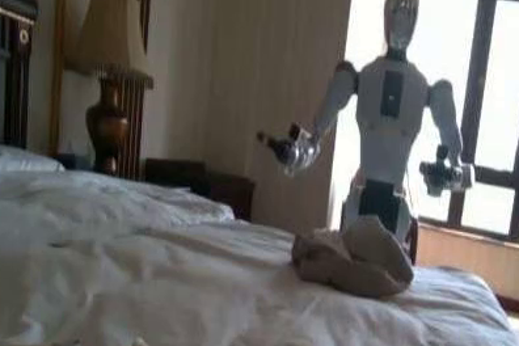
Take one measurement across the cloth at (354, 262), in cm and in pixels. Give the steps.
True size ≈ 29.2 cm
Edges: (301, 278), (402, 248)
Size in the image = √((402 − 301)² + (278 − 248)²) = 105 px
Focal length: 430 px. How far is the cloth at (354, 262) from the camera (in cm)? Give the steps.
Distance = focal length × true size / size in the image = 430 × 29.2 / 105 = 119.6 cm
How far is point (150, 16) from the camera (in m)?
2.830
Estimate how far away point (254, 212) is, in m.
3.690
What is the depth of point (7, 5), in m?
1.795
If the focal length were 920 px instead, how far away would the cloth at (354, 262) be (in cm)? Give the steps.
Distance = focal length × true size / size in the image = 920 × 29.2 / 105 = 255.8 cm
